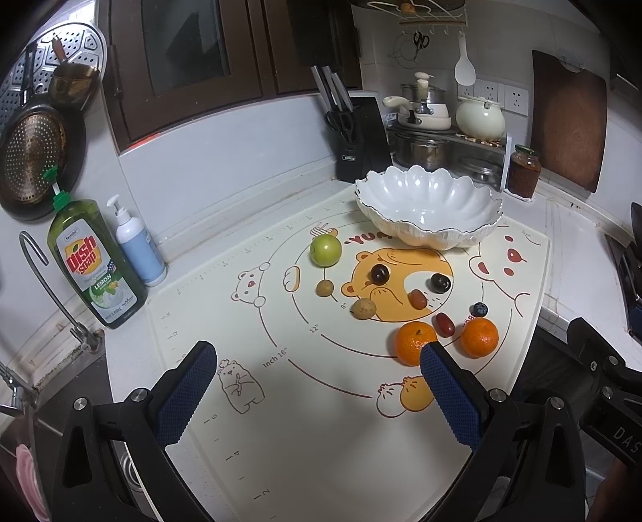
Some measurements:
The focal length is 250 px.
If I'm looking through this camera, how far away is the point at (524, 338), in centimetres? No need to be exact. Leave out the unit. 23
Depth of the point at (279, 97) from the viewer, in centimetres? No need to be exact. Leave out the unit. 53
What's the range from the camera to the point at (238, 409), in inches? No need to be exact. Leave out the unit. 9
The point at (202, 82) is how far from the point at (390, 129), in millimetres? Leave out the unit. 563
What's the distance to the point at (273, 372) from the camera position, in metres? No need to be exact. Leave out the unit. 0.26
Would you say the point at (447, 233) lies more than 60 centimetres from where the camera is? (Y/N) N
